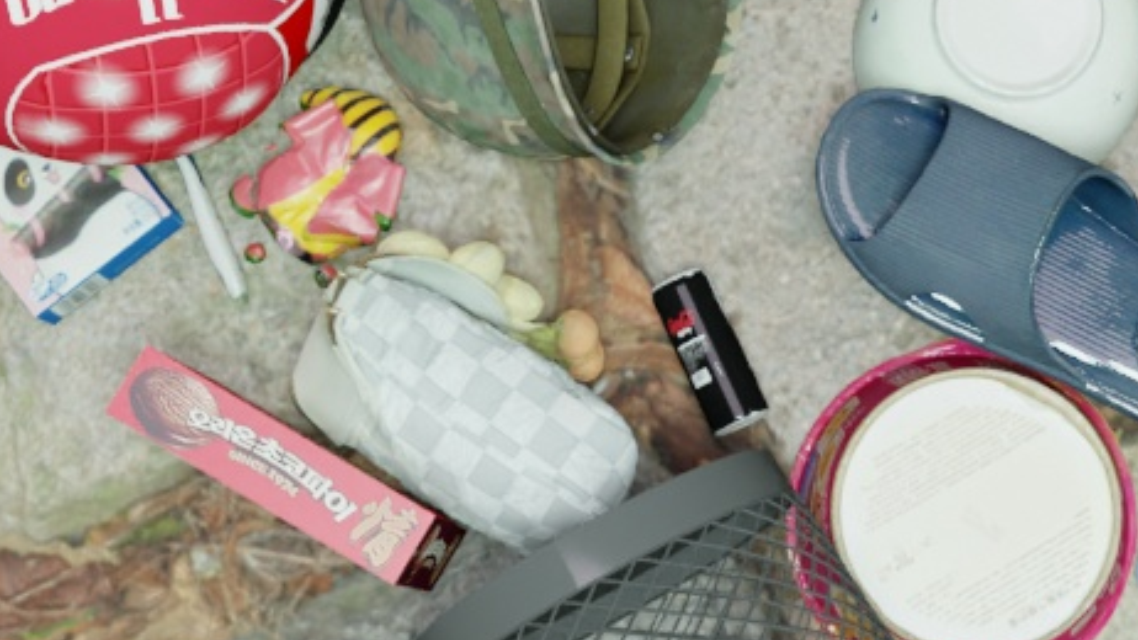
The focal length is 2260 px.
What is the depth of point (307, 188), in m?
1.117
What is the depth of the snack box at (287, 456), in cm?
107.4
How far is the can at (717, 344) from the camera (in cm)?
113.2
